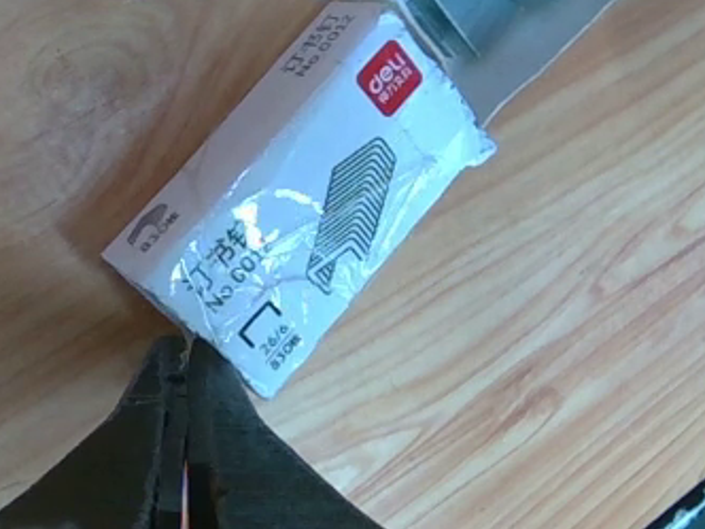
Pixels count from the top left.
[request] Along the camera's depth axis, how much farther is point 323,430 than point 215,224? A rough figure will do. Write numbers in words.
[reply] five centimetres
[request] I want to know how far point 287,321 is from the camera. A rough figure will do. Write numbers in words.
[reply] fourteen centimetres
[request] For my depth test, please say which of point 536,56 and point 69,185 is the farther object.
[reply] point 536,56
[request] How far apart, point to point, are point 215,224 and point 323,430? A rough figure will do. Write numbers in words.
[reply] six centimetres
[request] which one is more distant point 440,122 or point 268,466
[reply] point 440,122
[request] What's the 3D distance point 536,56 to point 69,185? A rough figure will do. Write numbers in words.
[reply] eight centimetres
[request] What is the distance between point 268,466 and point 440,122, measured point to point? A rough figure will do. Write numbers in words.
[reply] seven centimetres
